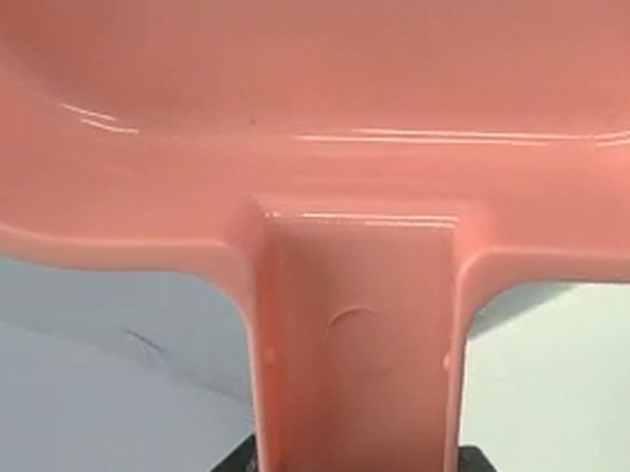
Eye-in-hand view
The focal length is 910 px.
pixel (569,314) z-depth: 590 mm.
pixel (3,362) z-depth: 641 mm.
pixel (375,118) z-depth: 130 mm.
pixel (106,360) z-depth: 697 mm.
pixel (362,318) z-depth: 113 mm.
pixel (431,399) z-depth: 114 mm.
